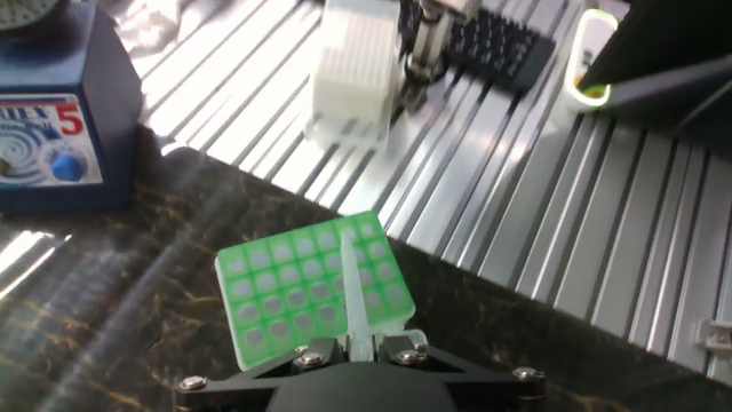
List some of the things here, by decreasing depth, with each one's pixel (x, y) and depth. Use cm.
- black keyboard: [495, 48]; 68.1 cm
- white plastic box: [355, 77]; 57.2 cm
- blue vortex mixer: [71, 96]; 43.3 cm

